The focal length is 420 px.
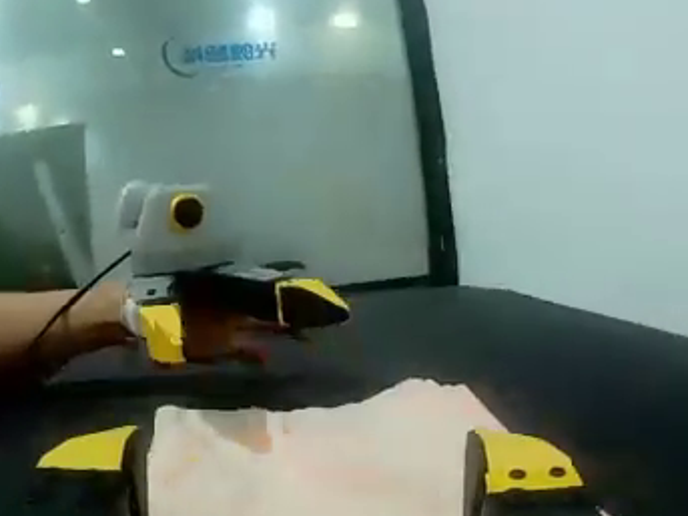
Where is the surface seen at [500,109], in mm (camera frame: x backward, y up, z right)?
(-663, 252, 273)

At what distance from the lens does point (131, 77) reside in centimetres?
74.2

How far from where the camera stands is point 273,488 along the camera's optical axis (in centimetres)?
20.7

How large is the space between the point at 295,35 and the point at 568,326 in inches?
30.15

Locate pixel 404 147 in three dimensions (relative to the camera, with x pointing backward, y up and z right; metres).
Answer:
(-0.894, 0.239, 0.133)

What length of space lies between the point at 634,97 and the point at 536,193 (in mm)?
246

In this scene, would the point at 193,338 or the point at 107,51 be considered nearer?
the point at 193,338

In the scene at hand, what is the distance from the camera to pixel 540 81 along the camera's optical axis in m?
0.55

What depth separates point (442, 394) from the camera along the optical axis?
324mm

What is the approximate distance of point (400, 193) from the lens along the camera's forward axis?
0.90 m

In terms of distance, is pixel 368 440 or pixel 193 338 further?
pixel 193 338

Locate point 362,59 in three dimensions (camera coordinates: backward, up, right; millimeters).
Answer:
(-858, 435, 45)

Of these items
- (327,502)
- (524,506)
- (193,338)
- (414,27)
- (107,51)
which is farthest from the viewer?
(414,27)

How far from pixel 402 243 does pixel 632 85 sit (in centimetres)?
59.2

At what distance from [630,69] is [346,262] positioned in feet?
2.13

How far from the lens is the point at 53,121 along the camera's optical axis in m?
0.70

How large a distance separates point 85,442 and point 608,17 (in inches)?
23.95

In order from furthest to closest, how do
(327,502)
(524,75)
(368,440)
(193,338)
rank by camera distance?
(524,75)
(193,338)
(368,440)
(327,502)

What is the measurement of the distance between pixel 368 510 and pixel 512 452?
0.403 feet

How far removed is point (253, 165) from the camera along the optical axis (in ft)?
2.70

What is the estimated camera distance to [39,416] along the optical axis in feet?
0.91

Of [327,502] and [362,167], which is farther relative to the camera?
[362,167]

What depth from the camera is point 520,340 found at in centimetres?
45.0
